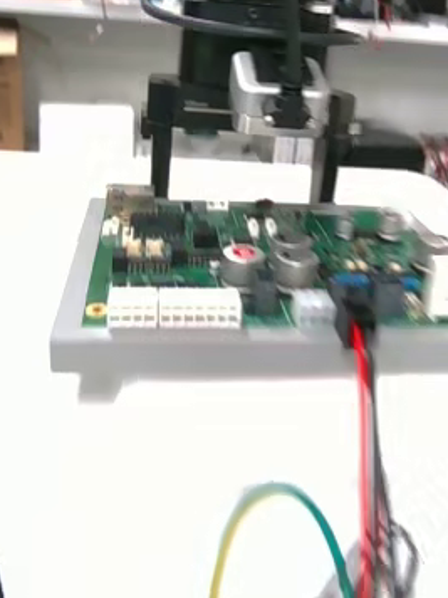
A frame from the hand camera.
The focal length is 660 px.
Input: Which object lies further away from the lens, point (361,69) or point (203,304)?
Output: Point (361,69).
Input: I'm trying to figure out if point (306,476) or point (96,120) is closer to the camera. Which?
Output: Point (306,476).
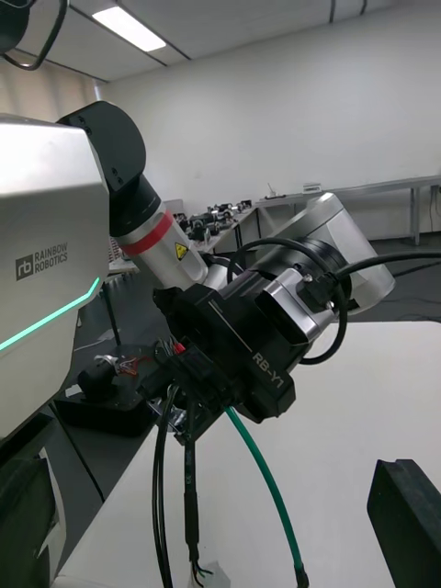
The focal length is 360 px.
Input: Which object lies further away from the lens, point (52,96) or point (247,288)?
Output: Point (52,96).
Input: I'm trying to figure out if point (383,244) or point (280,390) is closer to the camera. Which?
Output: Point (280,390).
